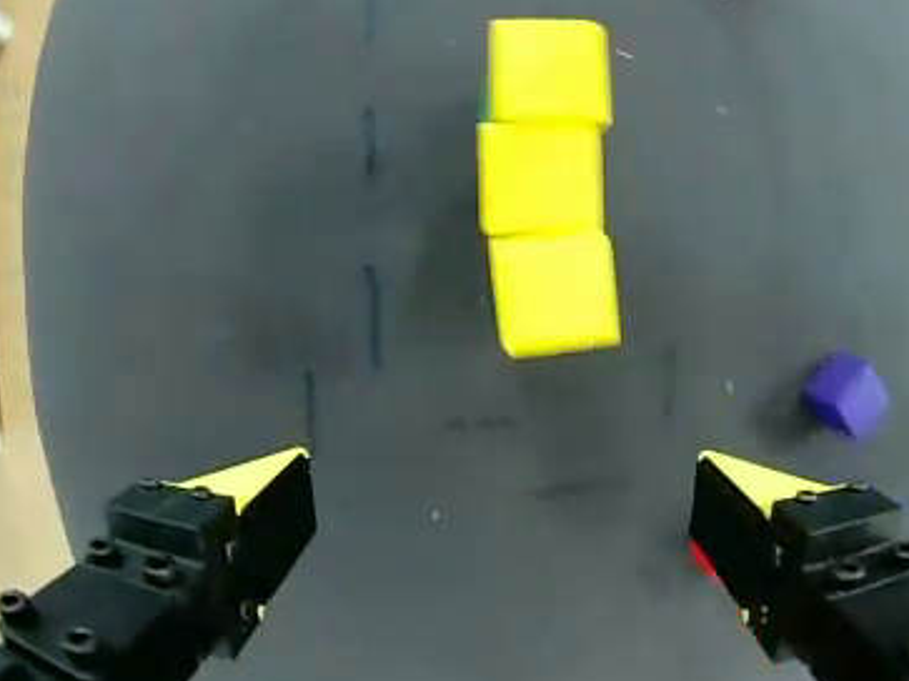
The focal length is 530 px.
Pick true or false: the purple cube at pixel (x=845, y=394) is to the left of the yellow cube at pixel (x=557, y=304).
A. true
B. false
B
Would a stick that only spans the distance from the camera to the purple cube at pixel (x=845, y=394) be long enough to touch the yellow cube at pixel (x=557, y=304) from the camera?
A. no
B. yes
B
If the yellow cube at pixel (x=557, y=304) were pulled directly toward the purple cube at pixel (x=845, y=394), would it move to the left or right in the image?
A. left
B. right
B
